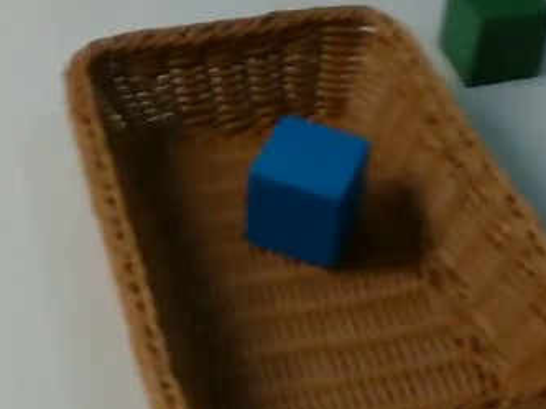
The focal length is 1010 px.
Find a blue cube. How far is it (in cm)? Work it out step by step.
Pixel: (306, 174)
Edge pixels: (286, 253), (323, 127)
Size in the image = sqrt((323 - 286)^2 + (253 - 127)^2) = 131 px
True size: about 6.8 cm
Distance from the camera = focal length * true size / size in the image = 1010 * 6.8 / 131 = 52.4 cm
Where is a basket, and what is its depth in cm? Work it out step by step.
Pixel: (456, 337)
Edge pixels: (121, 292), (508, 182)
Size in the image = sqrt((508 - 121)^2 + (292 - 182)^2) = 402 px
True size: about 19.8 cm
Distance from the camera = focal length * true size / size in the image = 1010 * 19.8 / 402 = 49.7 cm
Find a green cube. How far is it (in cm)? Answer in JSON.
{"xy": [495, 17], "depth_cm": 61.5}
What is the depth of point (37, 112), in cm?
64.3
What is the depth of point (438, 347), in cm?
49.9
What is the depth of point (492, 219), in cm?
49.2
